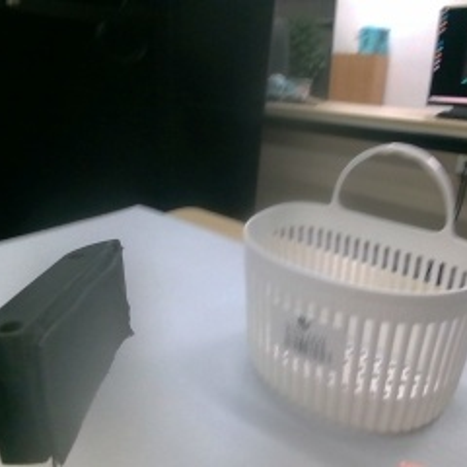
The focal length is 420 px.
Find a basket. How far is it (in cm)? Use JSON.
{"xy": [366, 322], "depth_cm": 21.9}
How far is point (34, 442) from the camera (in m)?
0.062
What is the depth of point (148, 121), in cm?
157.1
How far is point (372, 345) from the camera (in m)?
0.223
